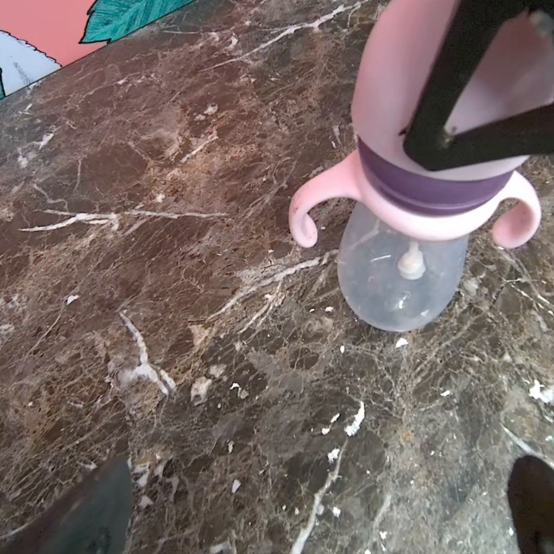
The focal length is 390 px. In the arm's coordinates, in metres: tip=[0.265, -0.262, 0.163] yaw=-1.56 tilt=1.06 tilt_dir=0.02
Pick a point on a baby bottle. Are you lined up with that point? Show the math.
Baby bottle: pixel (418, 213)
Spot straight below the gripper: (318, 505)
Gap right in the image: about 0.042 m
Gap up in the image: about 0.090 m
Image right, in the arm's axes = (cos(yaw), sin(yaw)) = (cos(-1.56), sin(-1.56)) = (0.011, -1.000)
Image up, in the arm's axes = (-sin(yaw), cos(yaw)) = (1.000, 0.011)
Move = gap right * image right + gap up * image up = 0.042 * (0.011, -1.000) + 0.090 * (1.000, 0.011) = (0.090, -0.041) m
New position = tip + move = (0.265, -0.262) + (0.090, -0.041) = (0.355, -0.303) m
Distance to move = sqrt(0.090^2 + (-0.041)^2) = 0.099 m
Lined up (within 0.02 m)? 0.099 >= 0.02, so no
